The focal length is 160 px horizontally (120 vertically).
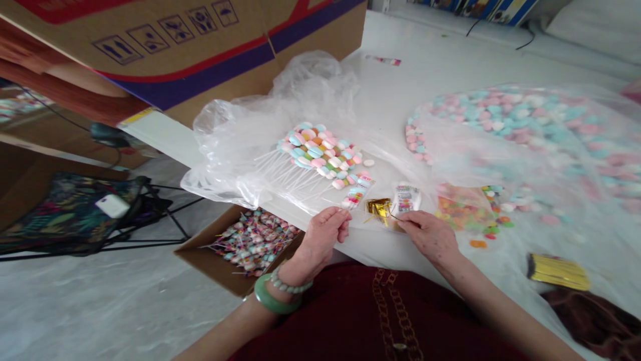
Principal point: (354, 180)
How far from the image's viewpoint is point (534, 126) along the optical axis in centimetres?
33.4

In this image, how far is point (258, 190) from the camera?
29.8 centimetres

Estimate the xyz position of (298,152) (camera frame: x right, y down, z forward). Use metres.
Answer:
(-0.113, -0.076, 0.326)

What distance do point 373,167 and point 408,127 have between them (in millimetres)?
175

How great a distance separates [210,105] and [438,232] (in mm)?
501

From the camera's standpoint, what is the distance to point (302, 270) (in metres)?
0.218

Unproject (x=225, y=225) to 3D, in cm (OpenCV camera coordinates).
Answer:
(-49.5, 22.8, 61.9)

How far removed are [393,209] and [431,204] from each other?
0.086m

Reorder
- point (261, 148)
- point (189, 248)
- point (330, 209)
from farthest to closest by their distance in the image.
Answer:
point (189, 248), point (261, 148), point (330, 209)

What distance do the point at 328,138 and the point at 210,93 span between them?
294 mm

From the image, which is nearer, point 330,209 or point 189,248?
point 330,209

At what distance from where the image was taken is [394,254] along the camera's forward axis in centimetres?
31.9

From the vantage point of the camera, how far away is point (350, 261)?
1.058ft

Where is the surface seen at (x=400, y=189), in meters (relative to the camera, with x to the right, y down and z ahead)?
(0.106, 0.026, 0.371)

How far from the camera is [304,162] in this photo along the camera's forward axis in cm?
32.4

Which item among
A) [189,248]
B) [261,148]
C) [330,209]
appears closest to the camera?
[330,209]

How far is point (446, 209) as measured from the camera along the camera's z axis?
13.86 inches

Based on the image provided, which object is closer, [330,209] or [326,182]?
[330,209]

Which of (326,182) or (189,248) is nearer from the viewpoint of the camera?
(326,182)

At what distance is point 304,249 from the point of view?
0.229 m

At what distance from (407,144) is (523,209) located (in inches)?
12.74

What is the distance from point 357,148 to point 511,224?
399 mm

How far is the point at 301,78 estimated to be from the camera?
0.388 metres
